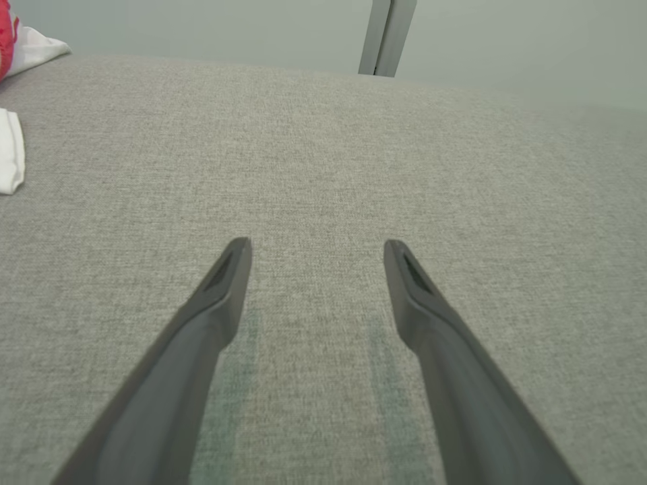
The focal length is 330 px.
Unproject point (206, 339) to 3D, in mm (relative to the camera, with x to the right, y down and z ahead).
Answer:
(-26, 22, 74)

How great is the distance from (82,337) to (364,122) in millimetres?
212

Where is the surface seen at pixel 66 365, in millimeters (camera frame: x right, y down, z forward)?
(-86, 41, 104)

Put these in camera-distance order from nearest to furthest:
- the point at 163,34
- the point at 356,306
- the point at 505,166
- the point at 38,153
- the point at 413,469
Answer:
the point at 413,469 < the point at 356,306 < the point at 38,153 < the point at 505,166 < the point at 163,34

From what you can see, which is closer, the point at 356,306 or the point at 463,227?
the point at 356,306

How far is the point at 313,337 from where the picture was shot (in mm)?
124

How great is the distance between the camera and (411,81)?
0.330 metres

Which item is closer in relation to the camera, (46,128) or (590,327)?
(590,327)

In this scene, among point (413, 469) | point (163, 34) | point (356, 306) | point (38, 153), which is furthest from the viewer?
point (163, 34)

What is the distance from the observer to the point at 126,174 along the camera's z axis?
6.52 inches

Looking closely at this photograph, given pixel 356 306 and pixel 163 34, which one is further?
pixel 163 34

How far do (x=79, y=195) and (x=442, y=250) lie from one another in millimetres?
179

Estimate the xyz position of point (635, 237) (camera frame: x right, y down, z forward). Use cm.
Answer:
(18.4, -0.3, 19.5)

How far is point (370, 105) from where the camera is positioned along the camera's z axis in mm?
265

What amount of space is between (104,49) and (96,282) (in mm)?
614

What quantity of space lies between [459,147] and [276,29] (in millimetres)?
478

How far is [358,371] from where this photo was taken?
120 mm

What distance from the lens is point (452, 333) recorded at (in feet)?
0.240

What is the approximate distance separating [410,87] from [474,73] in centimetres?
45.3

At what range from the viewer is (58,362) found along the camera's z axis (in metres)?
0.104

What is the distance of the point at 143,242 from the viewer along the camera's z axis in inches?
5.46

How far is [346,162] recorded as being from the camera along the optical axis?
199 mm
